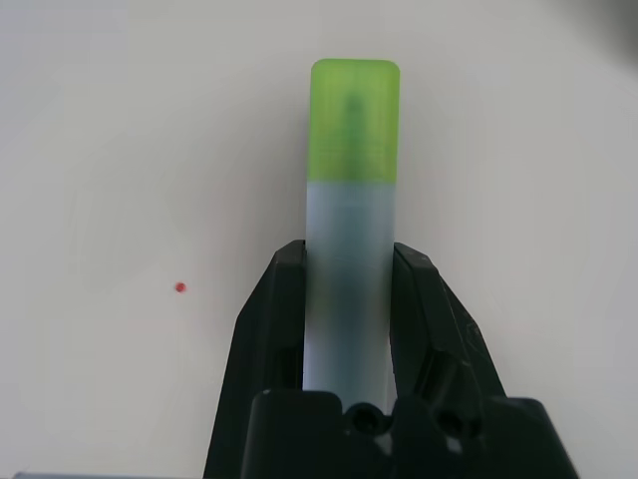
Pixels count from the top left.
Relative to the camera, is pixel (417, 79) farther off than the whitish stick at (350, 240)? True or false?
True

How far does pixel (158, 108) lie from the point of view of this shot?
Approximately 6.6 inches

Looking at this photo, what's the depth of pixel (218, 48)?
Approximately 6.5 inches

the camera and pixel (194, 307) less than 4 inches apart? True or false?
False

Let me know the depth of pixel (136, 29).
Approximately 6.7 inches

